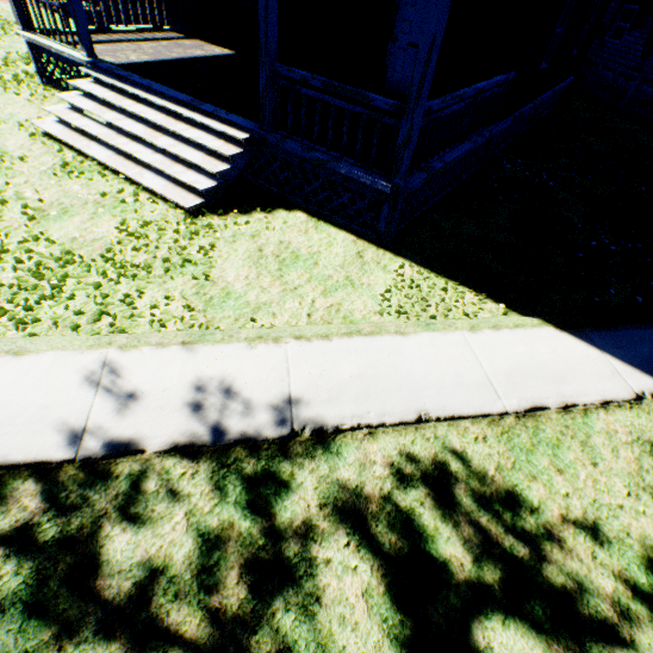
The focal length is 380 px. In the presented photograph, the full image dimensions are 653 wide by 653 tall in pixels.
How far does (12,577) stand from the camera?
2.72 meters

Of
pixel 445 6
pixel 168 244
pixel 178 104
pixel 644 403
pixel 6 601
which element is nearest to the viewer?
pixel 6 601

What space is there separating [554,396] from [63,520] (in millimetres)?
4668

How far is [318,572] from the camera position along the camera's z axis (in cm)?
286

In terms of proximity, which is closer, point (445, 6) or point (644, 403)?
point (445, 6)

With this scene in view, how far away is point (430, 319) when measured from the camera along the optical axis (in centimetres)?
499

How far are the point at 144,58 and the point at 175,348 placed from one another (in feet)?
27.5

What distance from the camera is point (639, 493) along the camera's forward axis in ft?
11.4

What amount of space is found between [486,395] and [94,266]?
508cm

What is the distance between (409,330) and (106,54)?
9602 mm

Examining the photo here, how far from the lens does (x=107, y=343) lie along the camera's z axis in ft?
13.5

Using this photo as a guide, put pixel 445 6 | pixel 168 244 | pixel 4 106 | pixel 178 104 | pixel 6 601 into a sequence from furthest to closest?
1. pixel 4 106
2. pixel 178 104
3. pixel 168 244
4. pixel 445 6
5. pixel 6 601

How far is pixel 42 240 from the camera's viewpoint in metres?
5.35

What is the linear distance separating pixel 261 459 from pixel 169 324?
6.68ft

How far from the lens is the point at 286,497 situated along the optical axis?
320 centimetres

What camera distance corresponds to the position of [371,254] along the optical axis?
5.93 metres

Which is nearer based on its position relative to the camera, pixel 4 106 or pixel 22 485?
pixel 22 485

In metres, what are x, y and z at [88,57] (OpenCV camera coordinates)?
(-4.94, -5.62, 7.96)

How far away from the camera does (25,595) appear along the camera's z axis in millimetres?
2663

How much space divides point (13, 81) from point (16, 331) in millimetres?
9126

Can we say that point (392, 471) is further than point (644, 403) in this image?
No

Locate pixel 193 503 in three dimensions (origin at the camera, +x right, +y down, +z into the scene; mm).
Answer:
(-1022, 1370, 3116)

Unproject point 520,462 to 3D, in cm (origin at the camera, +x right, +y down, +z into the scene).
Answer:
(184, 129, 358)
